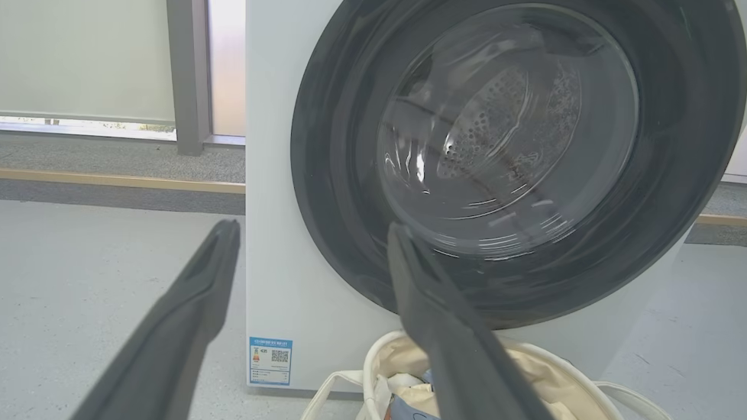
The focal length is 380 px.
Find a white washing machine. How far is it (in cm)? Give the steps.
Location: (503, 93)
Endpoints: (247, 156), (729, 156)
Size in pixels = 729 − 247 = 482 px
Actual size ≈ 53.0 cm
Distance = focal length × actual size / size in pixels = 380 × 53.0 / 482 = 41.8 cm
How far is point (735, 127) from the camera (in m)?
0.37
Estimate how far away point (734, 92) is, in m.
0.35
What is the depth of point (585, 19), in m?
0.36
